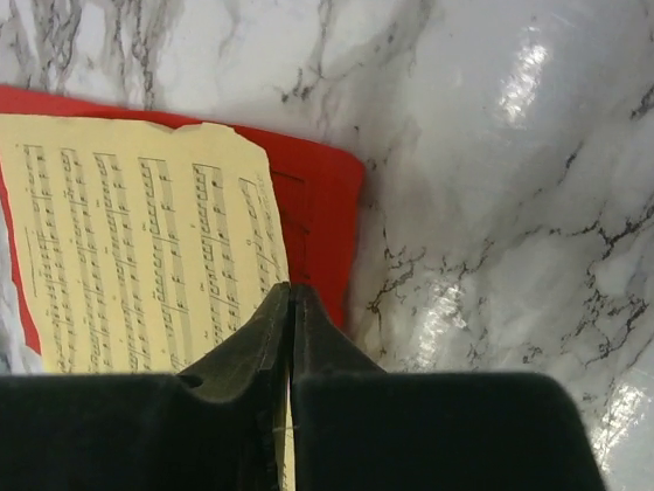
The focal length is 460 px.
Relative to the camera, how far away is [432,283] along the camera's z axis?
0.559 feet

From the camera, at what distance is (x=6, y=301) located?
14.77 inches

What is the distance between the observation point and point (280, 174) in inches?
7.36

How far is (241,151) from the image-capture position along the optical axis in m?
0.191

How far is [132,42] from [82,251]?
5.32 inches

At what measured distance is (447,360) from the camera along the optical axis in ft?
0.574

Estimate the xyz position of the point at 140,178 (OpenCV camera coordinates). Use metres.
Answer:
(-0.097, -0.035, 0.234)

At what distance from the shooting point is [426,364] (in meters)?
0.180

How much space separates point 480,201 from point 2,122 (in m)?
0.316

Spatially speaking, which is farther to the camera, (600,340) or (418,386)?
(600,340)

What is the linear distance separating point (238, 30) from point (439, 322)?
14.2 centimetres

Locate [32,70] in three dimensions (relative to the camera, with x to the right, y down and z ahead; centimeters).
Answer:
(-18.1, -10.7, 27.1)

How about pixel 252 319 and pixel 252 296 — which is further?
pixel 252 296

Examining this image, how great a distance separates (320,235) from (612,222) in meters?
0.100

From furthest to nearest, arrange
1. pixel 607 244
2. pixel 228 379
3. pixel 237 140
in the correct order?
pixel 237 140, pixel 607 244, pixel 228 379

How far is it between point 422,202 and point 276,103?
0.238ft

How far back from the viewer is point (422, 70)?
0.152 metres

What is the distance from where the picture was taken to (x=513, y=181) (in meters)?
0.147

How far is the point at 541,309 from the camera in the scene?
15.3 centimetres

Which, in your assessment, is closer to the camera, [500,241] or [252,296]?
[500,241]

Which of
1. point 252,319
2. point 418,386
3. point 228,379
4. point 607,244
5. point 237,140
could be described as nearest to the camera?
point 418,386

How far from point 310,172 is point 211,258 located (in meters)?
0.072

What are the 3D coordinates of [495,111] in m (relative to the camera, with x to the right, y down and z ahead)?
(0.053, -0.042, 0.144)
